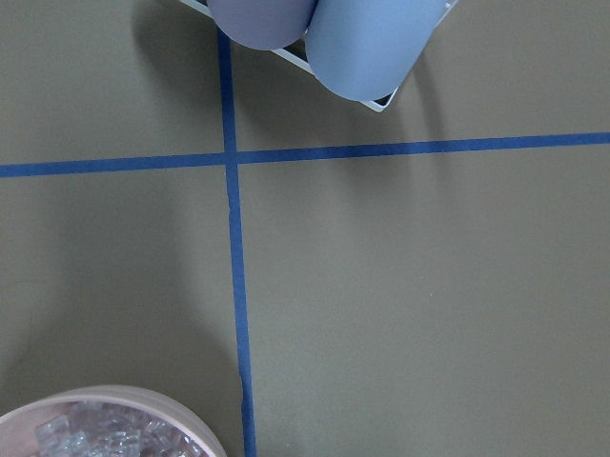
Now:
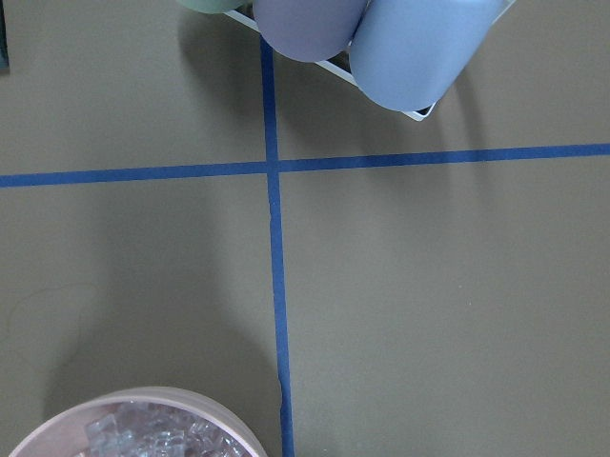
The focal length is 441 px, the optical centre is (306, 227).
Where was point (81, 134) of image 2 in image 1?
[29, 125]
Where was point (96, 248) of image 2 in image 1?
[47, 244]
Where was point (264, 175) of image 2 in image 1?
[223, 167]
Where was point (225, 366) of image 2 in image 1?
[184, 362]
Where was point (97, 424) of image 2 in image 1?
[49, 425]
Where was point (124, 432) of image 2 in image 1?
[76, 433]
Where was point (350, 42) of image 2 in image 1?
[306, 29]
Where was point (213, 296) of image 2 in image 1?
[171, 291]
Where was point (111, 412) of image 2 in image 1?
[64, 413]
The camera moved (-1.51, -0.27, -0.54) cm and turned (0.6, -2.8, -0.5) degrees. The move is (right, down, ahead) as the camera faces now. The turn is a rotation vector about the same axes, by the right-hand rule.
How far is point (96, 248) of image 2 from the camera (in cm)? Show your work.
In image 1: (47, 244)
Lens distortion: small
With the camera's turn undone = (47, 244) rotated by (-0.6, 2.8, 0.5) degrees = (75, 246)
Shift in x = 75 - 96 = -21 px
Pixels from centre = 75 - 306 = -231 px
Depth = (focal length * move right - pixels from centre * move ahead) / shift = (441 * (-1.51) - (-231) * (-0.54)) / (-21) = (-665.91 - 124.74) / (-21) = -790.65 / (-21) = 37.6 cm
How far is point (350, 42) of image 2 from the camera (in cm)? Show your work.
In image 1: (306, 29)
Lens distortion: small
With the camera's turn undone = (306, 29) rotated by (-0.6, 2.8, 0.5) degrees = (329, 34)
Shift in x = 329 - 350 = -21 px
Pixels from centre = 329 - 306 = 23 px
Depth = (focal length * move right - pixels from centre * move ahead) / shift = (441 * (-1.51) - 23 * (-0.54)) / (-21) = (-665.91 - (-12.42)) / (-21) = -653.49 / (-21) = 31.1 cm
